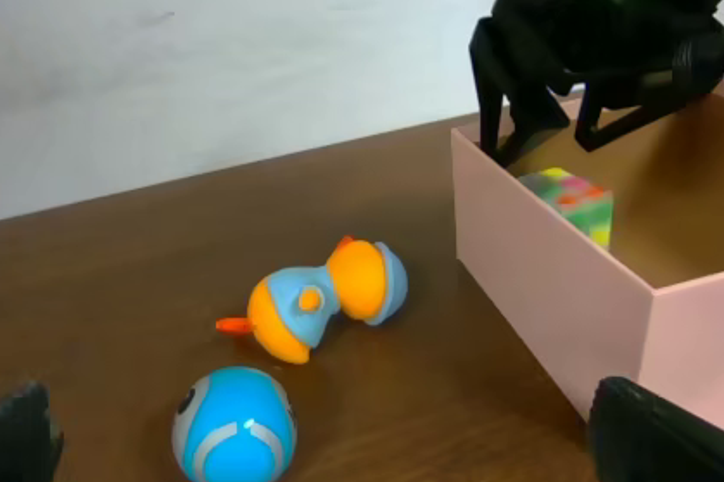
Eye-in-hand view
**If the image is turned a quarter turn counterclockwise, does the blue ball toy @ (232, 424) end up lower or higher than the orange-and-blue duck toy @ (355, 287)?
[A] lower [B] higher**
A

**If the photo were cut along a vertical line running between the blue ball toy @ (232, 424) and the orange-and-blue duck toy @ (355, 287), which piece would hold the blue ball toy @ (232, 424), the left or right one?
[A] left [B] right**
A

